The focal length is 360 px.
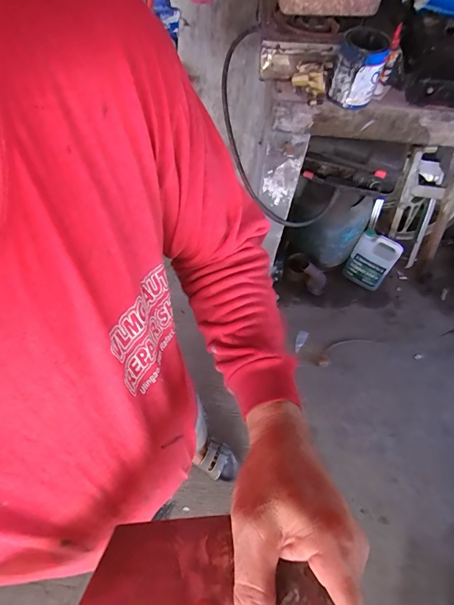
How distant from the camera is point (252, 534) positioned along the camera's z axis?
0.716ft

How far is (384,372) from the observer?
148.7 cm

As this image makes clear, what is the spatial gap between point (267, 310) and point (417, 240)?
165.9cm

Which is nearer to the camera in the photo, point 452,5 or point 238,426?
point 452,5

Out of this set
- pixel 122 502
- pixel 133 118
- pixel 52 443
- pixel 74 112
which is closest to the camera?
pixel 74 112

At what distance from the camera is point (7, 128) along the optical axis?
168 millimetres

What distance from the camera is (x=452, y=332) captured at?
161.2 centimetres

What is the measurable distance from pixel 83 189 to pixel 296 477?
0.719 feet

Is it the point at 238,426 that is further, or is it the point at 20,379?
the point at 238,426

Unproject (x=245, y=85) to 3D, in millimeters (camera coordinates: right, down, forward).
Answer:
(77, -885, 1481)

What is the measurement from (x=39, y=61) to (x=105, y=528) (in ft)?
1.10

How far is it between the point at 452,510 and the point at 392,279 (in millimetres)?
963

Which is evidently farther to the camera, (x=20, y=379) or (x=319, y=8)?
(x=319, y=8)

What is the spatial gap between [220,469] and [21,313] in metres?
1.20

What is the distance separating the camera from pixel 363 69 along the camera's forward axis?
2.528 feet

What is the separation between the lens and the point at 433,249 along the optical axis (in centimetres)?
170.4

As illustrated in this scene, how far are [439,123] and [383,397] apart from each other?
996mm

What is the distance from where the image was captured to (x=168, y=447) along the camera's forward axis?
0.35m

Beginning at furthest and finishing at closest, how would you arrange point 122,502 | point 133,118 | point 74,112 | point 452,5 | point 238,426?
point 238,426, point 452,5, point 122,502, point 133,118, point 74,112

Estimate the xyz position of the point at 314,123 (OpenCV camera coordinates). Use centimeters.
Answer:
(22.0, -45.2, 91.6)

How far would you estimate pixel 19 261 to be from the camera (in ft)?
0.60

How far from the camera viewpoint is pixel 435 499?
1.32 metres

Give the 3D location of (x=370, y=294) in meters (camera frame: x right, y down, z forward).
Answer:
(0.659, -0.037, 1.668)
